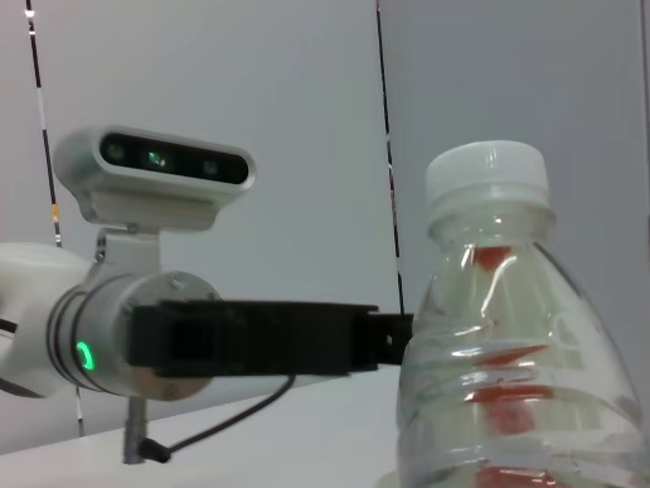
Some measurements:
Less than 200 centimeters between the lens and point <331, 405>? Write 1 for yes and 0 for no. 1
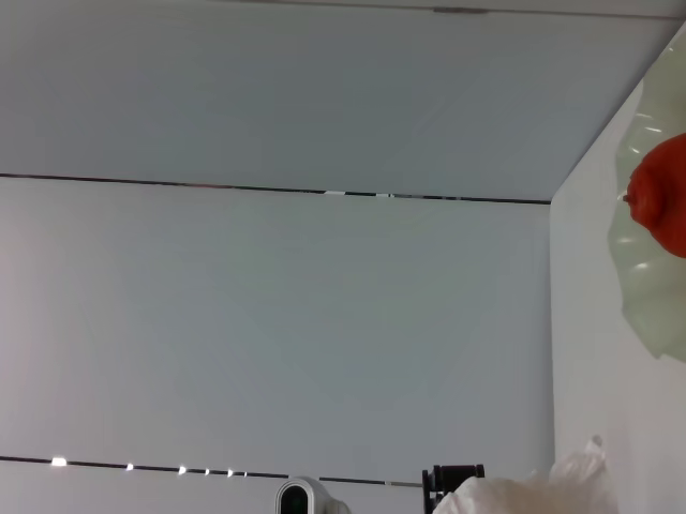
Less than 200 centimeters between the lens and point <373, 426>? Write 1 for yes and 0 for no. 1
